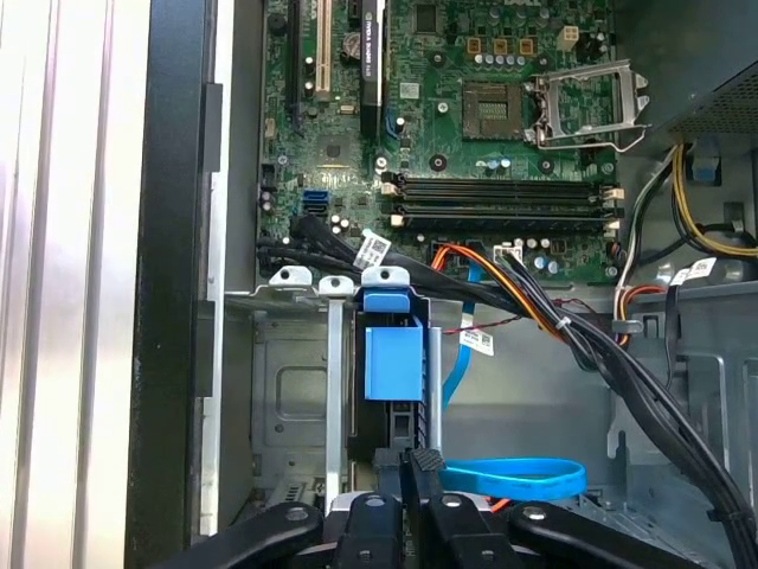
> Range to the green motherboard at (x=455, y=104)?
32.4 cm.
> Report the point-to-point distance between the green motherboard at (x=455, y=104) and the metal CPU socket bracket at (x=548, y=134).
6.8 cm.
